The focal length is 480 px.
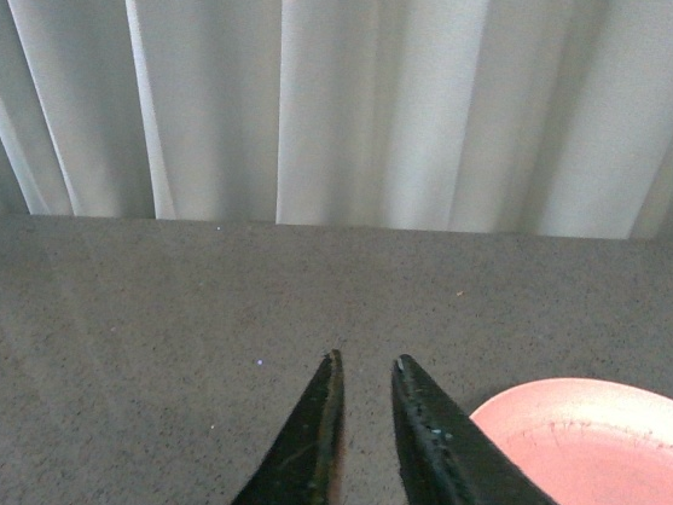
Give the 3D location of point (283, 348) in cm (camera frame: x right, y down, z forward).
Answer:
(-4.7, 8.4, 41.8)

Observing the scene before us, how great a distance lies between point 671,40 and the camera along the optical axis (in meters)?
0.46

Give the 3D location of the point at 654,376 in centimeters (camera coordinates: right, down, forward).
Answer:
(25.8, 10.1, 39.4)

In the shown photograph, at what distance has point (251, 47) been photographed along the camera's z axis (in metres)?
0.50

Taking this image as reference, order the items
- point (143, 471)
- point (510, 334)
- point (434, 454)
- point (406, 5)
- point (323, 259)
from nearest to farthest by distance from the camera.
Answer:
point (434, 454)
point (143, 471)
point (510, 334)
point (406, 5)
point (323, 259)

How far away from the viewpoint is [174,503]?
0.29m

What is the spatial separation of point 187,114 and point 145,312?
22.1cm

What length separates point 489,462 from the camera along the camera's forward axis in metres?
0.07

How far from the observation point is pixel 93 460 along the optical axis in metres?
0.32

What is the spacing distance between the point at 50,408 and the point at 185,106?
0.33 meters

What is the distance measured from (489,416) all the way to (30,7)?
21.48 inches

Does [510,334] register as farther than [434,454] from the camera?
Yes

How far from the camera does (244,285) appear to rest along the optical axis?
500mm

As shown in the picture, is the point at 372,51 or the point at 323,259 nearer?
the point at 372,51

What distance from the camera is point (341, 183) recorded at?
0.58 meters

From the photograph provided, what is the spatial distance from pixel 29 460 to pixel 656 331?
52.2 cm

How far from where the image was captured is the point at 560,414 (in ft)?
1.14

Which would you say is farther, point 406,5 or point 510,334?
point 406,5

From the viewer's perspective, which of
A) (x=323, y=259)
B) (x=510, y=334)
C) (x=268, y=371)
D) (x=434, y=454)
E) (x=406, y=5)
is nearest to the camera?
(x=434, y=454)

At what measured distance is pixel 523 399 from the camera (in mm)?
344

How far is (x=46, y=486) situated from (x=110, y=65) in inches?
16.78

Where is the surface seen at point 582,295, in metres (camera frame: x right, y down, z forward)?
(0.248, 0.043, 0.490)

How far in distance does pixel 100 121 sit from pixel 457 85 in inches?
15.69
